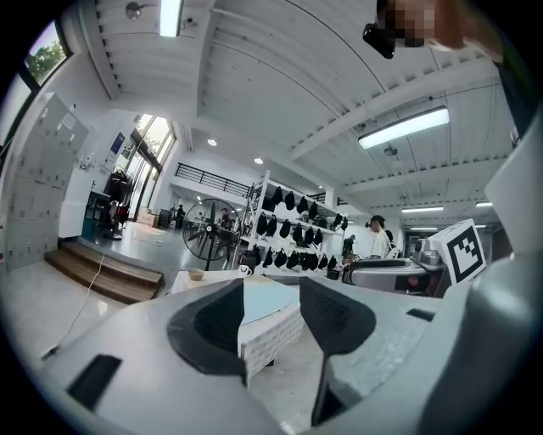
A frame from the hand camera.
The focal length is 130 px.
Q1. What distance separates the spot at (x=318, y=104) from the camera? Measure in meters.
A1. ~1.345 meters

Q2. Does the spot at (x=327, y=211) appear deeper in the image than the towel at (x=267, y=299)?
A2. yep

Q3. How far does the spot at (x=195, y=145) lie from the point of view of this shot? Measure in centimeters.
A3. ~563.5 centimeters

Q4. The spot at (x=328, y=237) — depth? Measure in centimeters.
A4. ~292.1 centimeters

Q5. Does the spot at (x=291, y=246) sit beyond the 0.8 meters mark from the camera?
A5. yep

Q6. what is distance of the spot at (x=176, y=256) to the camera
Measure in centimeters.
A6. ~218.3 centimeters

